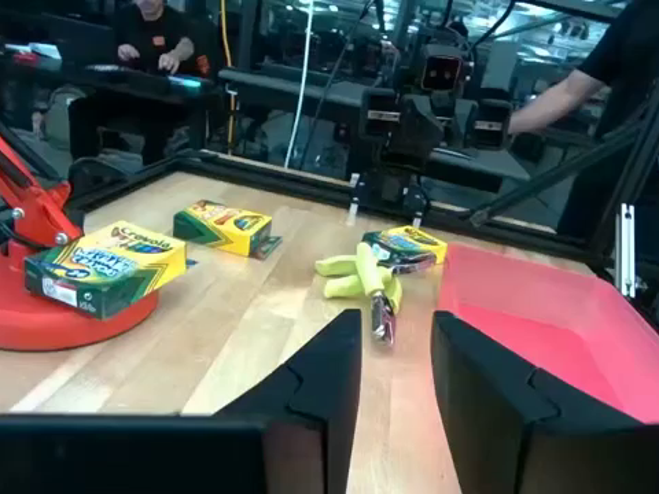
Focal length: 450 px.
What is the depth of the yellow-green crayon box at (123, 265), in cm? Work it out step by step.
Real size ≈ 11.0 cm
Endpoints: (47, 295), (183, 242)
Size in the image = √((183 - 47)² + (295 - 242)²) = 146 px
Distance from the camera = focal length · real size / size in the image = 450 · 11.0 / 146 = 33.9 cm
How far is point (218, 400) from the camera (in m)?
0.311
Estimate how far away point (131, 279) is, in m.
0.338
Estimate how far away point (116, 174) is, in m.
0.611
